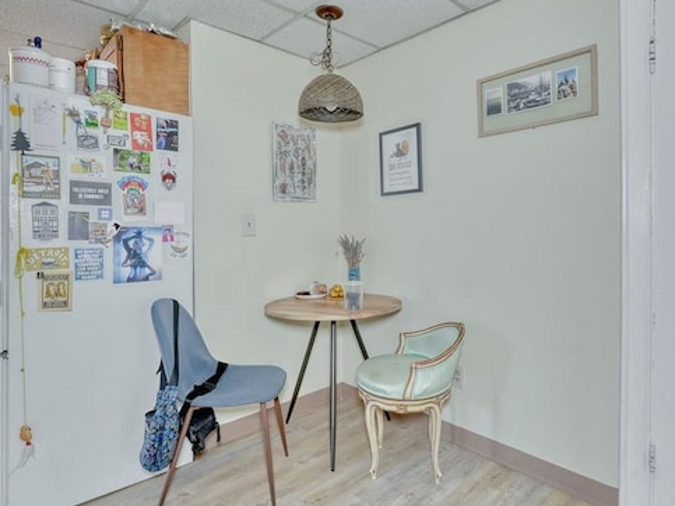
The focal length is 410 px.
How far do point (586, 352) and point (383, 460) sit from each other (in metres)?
1.20

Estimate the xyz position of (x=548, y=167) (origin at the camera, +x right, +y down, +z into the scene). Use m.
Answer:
(1.03, -0.42, 1.90)

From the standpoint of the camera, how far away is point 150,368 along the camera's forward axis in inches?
84.1

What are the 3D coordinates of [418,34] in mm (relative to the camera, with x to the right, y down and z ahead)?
(508, -1353, 2430)

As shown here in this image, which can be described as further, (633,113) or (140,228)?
(140,228)

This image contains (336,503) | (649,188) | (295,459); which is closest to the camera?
(649,188)

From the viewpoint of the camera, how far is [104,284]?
78.6 inches

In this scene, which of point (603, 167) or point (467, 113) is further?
point (467, 113)

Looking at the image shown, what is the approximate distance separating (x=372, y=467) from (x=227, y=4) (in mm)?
2533

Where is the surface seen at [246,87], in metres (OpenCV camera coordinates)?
(-0.57, -1.06, 2.60)

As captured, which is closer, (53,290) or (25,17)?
(53,290)

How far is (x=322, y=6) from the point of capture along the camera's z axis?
7.00 feet

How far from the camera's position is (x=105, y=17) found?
7.74 feet

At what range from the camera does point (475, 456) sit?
225 centimetres

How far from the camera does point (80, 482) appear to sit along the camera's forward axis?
197cm

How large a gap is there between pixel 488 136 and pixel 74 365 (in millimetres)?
2295

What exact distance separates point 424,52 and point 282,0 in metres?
0.88

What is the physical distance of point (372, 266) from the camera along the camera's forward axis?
2.86 meters

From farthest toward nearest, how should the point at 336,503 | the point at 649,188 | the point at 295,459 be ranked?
1. the point at 295,459
2. the point at 336,503
3. the point at 649,188

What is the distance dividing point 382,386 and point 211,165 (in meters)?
1.59

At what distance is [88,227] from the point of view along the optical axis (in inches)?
76.9

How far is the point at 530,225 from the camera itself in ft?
6.49

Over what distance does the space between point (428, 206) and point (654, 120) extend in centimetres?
119
